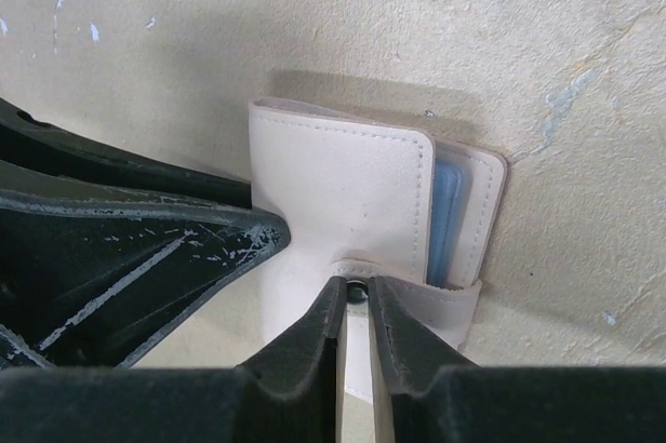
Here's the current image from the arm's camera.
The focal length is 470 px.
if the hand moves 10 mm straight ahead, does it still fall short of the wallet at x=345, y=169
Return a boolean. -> True
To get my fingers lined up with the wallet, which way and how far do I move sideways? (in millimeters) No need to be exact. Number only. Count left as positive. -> +4
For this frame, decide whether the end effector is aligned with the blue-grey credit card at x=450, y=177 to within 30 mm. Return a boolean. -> False
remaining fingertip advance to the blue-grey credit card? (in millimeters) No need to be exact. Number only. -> 18
